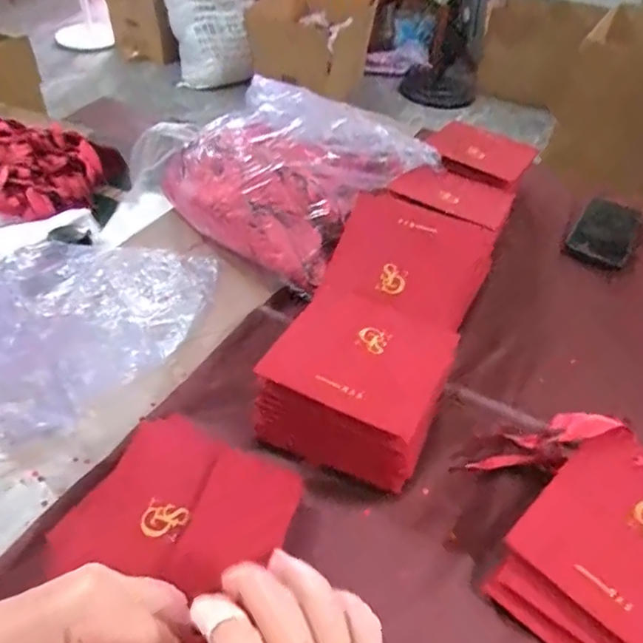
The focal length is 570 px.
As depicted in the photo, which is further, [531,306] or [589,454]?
[531,306]

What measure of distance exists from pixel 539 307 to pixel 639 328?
128mm

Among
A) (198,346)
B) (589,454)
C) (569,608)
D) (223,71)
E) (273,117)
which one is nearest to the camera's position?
(569,608)

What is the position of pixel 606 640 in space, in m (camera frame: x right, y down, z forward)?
(0.199, 0.223, 0.397)

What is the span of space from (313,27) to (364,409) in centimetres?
248.3

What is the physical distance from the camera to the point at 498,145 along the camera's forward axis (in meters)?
0.809

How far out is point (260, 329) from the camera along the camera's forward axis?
622 millimetres

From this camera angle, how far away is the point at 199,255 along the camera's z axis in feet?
2.275

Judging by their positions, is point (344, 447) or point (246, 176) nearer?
point (344, 447)

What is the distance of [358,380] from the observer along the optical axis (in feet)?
1.570

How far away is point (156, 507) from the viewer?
42.2cm

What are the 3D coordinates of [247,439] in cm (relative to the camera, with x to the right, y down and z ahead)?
(-6.7, 10.7, 51.7)

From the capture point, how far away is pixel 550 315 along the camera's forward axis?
69.5cm

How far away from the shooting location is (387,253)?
58.5 cm

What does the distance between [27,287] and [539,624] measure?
22.66 inches

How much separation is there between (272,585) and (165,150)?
80.4 cm

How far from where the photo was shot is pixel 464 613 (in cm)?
42.5

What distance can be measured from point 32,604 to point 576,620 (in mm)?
357

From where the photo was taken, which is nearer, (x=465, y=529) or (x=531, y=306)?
(x=465, y=529)

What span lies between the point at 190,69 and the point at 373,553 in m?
2.689

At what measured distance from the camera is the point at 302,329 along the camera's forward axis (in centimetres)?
50.8

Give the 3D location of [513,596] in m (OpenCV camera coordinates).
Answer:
(0.143, 0.205, 0.426)

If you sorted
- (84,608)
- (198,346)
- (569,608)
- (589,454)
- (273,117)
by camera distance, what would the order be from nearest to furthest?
(84,608), (569,608), (589,454), (198,346), (273,117)
